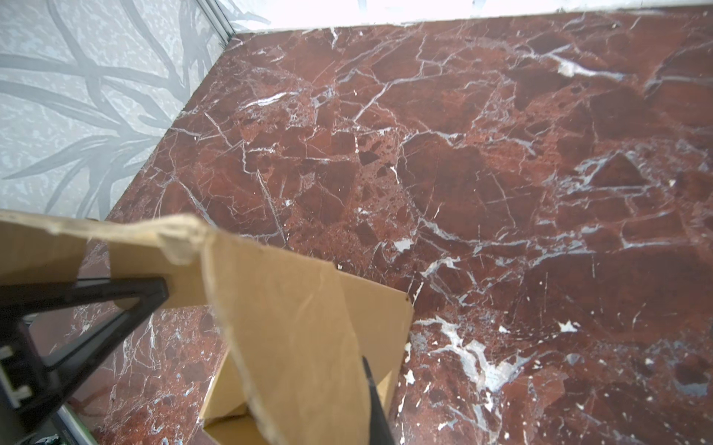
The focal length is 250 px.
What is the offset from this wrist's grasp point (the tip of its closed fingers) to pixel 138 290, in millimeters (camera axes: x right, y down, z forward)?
(-128, -12, 61)

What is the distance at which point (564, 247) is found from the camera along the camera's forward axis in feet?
0.788

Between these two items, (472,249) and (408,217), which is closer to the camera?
(472,249)

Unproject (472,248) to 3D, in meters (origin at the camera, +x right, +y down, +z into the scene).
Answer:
(0.132, 0.024, 0.264)

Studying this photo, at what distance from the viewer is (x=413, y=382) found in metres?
0.234

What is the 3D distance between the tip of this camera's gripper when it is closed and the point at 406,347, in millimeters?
175

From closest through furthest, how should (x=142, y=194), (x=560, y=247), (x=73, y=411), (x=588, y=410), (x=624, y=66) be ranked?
(x=588, y=410)
(x=560, y=247)
(x=624, y=66)
(x=73, y=411)
(x=142, y=194)

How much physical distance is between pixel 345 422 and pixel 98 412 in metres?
0.444

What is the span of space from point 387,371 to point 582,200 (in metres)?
0.249

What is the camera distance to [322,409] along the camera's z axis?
6.5cm

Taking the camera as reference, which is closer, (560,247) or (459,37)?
(560,247)

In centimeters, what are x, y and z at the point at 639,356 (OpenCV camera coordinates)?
(23.0, 9.7, 19.7)

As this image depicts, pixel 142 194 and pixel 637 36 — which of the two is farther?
pixel 142 194

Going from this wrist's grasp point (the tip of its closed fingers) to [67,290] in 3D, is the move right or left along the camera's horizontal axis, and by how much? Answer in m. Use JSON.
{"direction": "left", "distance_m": 0.142}

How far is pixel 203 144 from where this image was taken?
1.564 feet

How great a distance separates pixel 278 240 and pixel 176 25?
58.3 centimetres

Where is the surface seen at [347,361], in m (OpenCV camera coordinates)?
(0.000, 0.041, 0.081)

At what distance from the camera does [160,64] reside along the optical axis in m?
0.564

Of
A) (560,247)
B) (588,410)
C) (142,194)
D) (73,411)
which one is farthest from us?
(142,194)

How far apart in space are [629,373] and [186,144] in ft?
2.181

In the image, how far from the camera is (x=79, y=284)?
133 millimetres

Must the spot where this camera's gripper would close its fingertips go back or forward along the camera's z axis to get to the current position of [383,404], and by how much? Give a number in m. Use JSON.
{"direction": "forward", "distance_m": 0.127}

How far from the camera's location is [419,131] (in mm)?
342

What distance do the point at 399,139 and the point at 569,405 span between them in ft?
0.995

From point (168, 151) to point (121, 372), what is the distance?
36.7 centimetres

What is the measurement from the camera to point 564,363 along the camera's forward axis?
208 millimetres

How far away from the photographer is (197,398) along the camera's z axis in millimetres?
288
